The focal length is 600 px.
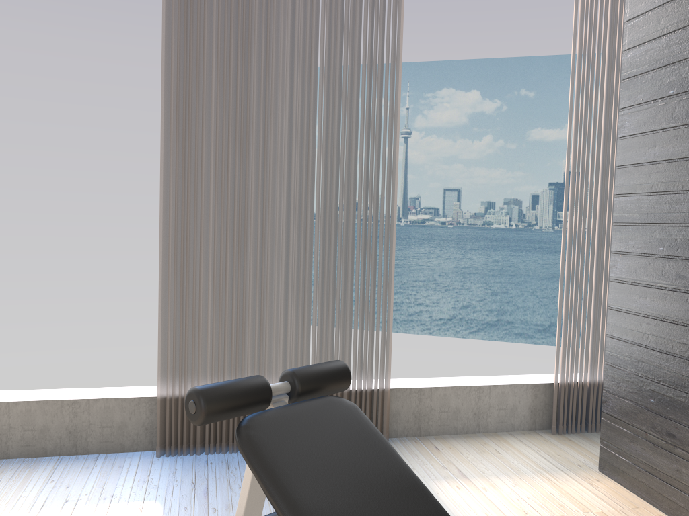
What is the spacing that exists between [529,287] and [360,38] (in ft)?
97.1

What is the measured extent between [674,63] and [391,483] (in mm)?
2035

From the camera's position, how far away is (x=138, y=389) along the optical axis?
291 centimetres

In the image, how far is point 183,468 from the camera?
8.62 feet

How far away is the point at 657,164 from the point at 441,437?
1.67 meters

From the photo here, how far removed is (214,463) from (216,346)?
524mm

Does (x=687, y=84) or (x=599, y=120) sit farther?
(x=599, y=120)

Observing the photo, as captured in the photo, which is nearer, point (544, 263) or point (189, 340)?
point (189, 340)

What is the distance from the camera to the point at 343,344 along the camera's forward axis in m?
2.93

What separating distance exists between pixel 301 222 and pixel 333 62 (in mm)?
771

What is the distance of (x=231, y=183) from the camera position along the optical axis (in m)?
2.74

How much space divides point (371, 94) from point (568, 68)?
30.3 metres

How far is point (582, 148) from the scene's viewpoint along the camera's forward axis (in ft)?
10.4

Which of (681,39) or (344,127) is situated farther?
(344,127)

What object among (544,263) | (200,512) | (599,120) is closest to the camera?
(200,512)

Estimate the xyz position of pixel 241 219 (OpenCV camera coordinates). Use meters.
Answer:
(-0.48, -0.18, 2.76)

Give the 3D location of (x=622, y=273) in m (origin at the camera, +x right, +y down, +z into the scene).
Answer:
(1.21, 0.07, 2.60)

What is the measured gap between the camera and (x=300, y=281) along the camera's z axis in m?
2.84

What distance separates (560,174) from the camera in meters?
30.1

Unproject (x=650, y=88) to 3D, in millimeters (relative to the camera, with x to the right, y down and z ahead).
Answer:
(1262, -700, 2458)

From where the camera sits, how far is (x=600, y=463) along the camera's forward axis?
2.73 m

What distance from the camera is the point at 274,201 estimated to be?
282 centimetres

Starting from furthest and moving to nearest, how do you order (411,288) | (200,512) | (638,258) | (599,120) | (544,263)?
(411,288) > (544,263) > (599,120) > (638,258) > (200,512)
